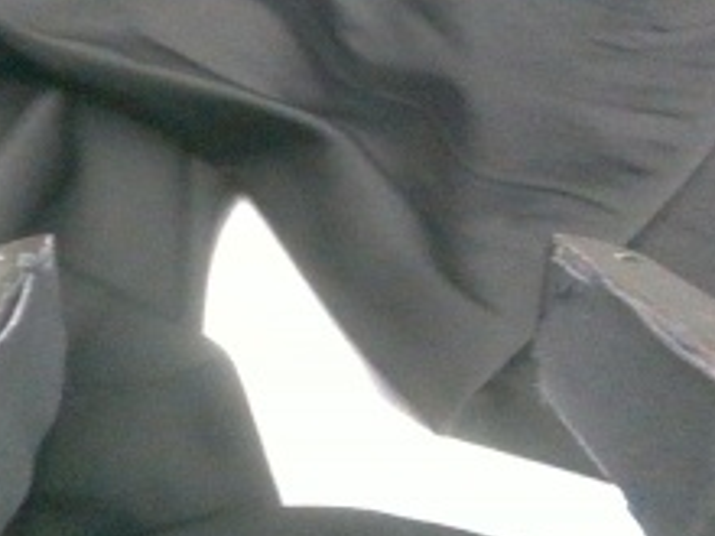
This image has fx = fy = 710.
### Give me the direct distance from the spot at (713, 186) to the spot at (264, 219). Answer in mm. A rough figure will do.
116

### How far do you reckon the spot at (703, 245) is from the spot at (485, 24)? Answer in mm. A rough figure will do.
80

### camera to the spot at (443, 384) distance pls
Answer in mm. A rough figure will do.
142

